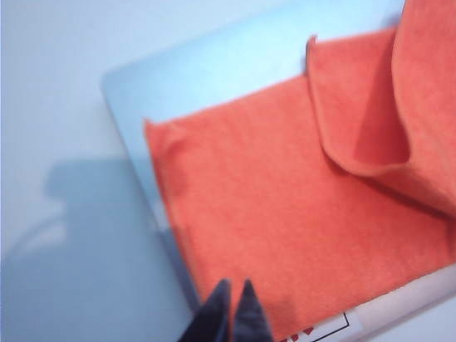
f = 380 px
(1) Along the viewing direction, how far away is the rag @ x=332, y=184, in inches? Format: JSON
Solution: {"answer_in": 9.8}
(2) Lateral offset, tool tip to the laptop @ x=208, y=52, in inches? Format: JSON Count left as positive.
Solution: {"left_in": 1.5}
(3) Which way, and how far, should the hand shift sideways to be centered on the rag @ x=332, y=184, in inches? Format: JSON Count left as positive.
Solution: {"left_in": -1.9}
